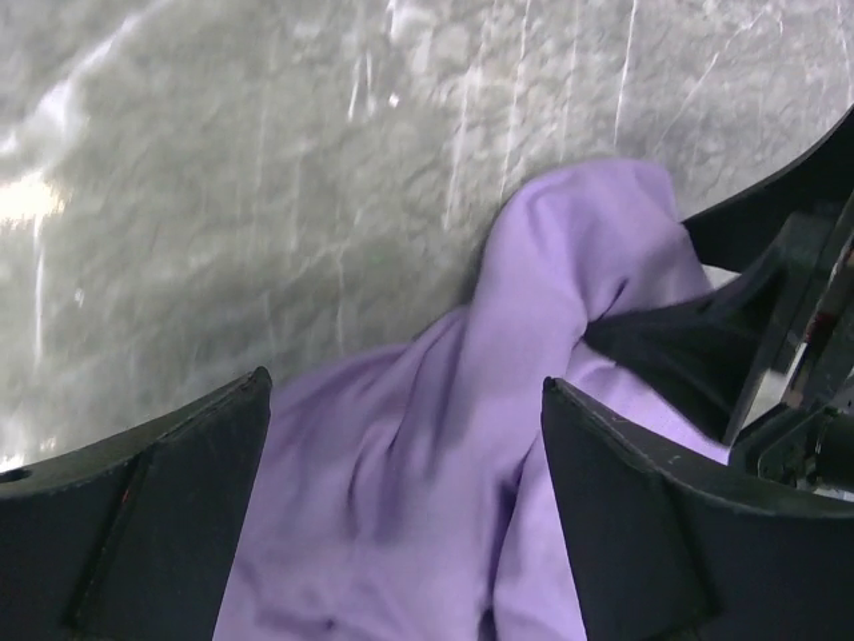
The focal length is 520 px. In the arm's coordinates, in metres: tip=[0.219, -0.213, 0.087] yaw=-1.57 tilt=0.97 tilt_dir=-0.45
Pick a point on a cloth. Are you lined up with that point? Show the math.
Cloth: at (402, 517)
Going straight down, the gripper lands at: (312, 359)
Offset right in the image: about 0.030 m
Offset up in the image: about -0.065 m
Image right, in the arm's axes = (cos(yaw), sin(yaw)) = (cos(-1.57), sin(-1.57)) = (0.001, -1.000)
Image up, in the arm's axes = (-sin(yaw), cos(yaw)) = (1.000, 0.001)
Move = offset right * image right + offset up * image up = 0.030 * (0.001, -1.000) + (-0.065) * (1.000, 0.001) = (-0.065, -0.030) m
Goal = tip + move = (0.219, -0.213) + (-0.065, -0.030) = (0.154, -0.243) m
Length of the move = sqrt((-0.065)^2 + (-0.030)^2) = 0.072 m
Lined up (within 0.02 m)? 0.072 >= 0.02, so no
